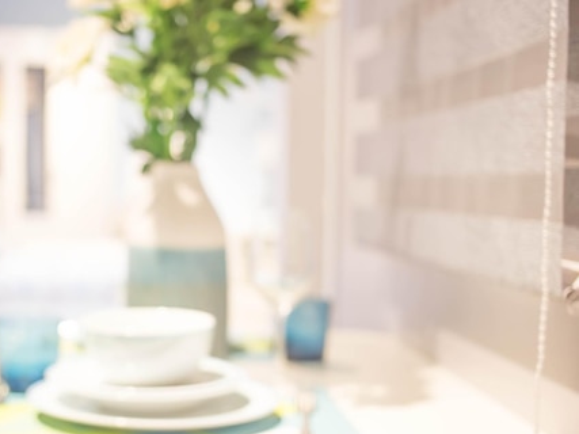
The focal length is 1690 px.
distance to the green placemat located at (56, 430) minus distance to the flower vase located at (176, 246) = -0.34 meters.
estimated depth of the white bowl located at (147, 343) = 1.83 meters.
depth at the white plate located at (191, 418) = 1.81 meters.
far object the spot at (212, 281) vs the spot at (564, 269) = The spot at (212, 281).
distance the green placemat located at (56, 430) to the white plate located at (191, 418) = 0.15 meters.
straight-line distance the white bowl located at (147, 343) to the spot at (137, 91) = 0.46 meters.
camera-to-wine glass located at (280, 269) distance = 2.24 meters.
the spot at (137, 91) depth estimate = 2.17 meters.
